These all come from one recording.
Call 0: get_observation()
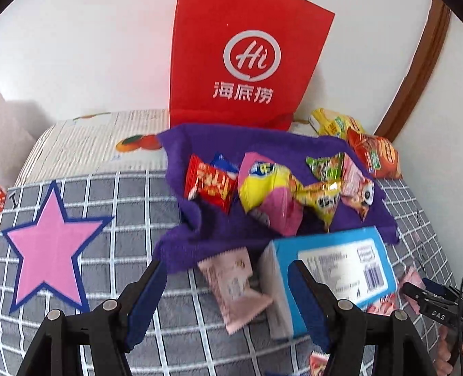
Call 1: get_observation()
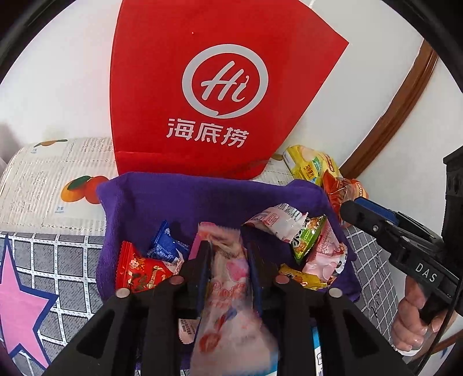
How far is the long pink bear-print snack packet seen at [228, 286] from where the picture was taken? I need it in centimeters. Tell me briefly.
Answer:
9.1 centimetres, roughly.
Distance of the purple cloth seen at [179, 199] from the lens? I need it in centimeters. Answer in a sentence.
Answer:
It's roughly 20.9 centimetres from the lens.
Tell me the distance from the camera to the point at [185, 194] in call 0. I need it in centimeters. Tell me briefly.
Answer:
About 22.2 centimetres.
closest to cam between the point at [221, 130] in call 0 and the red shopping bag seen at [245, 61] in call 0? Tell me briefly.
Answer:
Closer: the red shopping bag seen at [245, 61] in call 0
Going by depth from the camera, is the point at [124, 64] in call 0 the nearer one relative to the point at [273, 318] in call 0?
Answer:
No
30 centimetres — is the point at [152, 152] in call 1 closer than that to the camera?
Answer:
Yes
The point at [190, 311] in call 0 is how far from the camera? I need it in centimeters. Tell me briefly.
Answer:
Estimated at 17.3 centimetres.
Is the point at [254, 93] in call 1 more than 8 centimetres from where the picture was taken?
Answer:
Yes
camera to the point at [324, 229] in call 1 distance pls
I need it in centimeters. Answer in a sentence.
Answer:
The depth is 21.8 centimetres.
